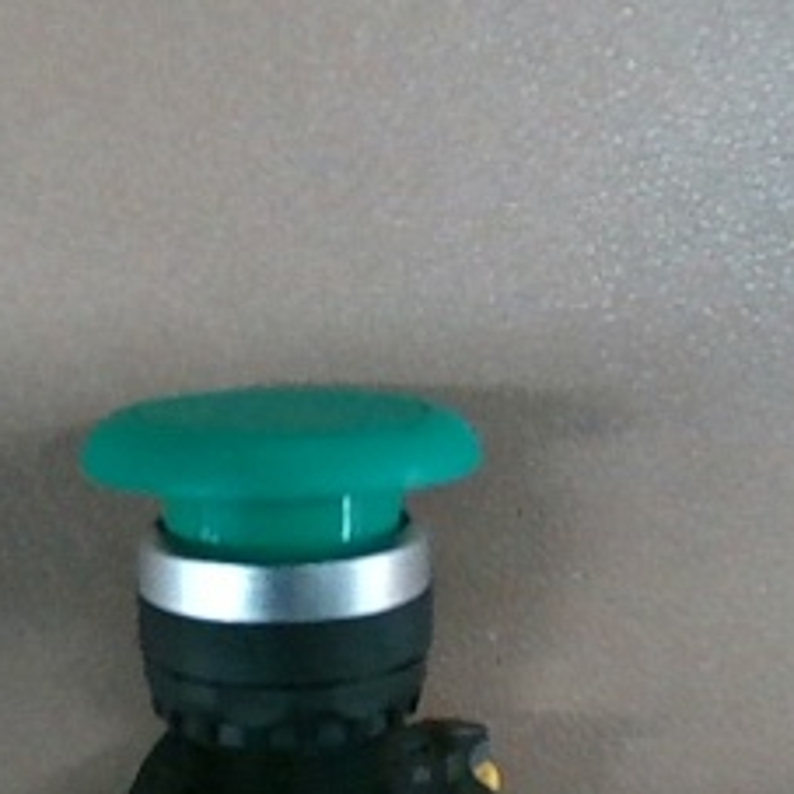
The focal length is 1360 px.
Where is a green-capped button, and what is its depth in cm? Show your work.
Position in the image: (274, 473)
Endpoints: (89, 473), (466, 473)
Apparent size = 466 - 89 = 377 px
True size ≈ 3.7 cm
Distance = focal length × true size / apparent size = 1360 × 3.7 / 377 = 13.3 cm
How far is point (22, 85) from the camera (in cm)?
15.0
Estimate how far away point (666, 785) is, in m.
0.154
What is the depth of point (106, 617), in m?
0.155
